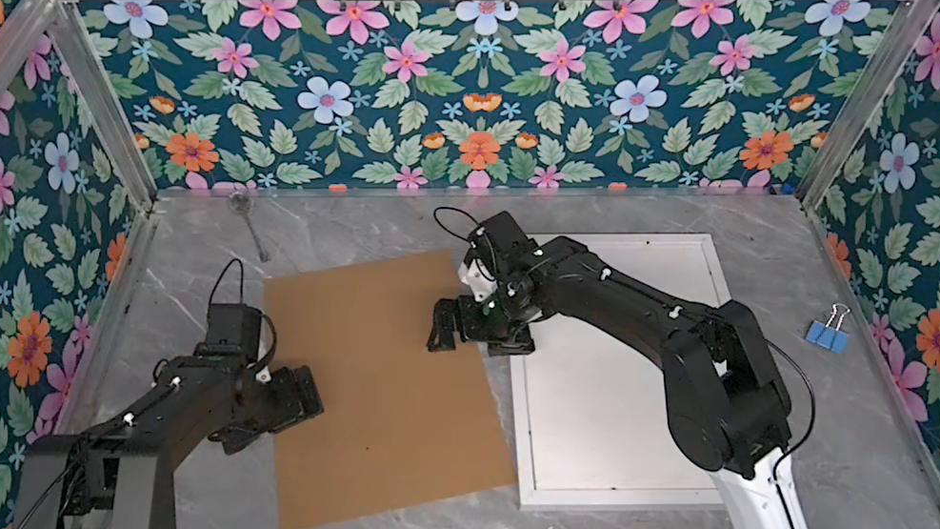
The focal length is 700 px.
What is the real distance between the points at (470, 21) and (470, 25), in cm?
0.7
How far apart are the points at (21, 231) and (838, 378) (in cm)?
115.1
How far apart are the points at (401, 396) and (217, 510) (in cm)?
27.5
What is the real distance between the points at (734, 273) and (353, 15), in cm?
70.7
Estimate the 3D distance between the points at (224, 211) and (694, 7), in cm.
80.9
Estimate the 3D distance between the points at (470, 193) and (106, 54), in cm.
61.8
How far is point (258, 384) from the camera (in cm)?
80.9
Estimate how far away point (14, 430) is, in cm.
91.5
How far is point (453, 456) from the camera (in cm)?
90.6
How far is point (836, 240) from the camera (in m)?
1.20
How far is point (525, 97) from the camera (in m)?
1.11
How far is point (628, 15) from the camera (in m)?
1.00
